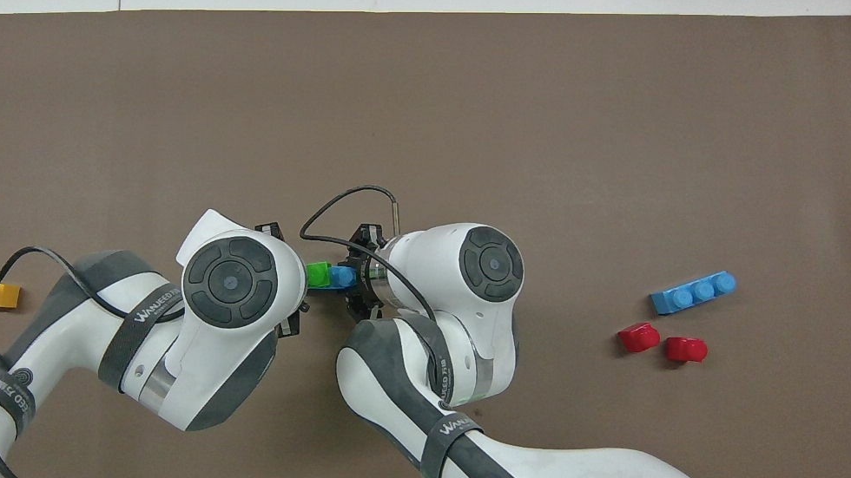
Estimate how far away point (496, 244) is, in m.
0.537
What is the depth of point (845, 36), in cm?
89.5
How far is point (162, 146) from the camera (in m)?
0.880
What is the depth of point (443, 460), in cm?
45.6
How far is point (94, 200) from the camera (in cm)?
86.6
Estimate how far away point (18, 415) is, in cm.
41.8
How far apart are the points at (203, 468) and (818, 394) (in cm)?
86.9
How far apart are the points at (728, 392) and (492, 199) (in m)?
0.430
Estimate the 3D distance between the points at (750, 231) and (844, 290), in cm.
15.1
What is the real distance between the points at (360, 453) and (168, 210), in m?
0.447
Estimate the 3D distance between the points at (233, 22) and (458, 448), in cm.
72.1
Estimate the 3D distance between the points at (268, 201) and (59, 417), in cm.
42.0
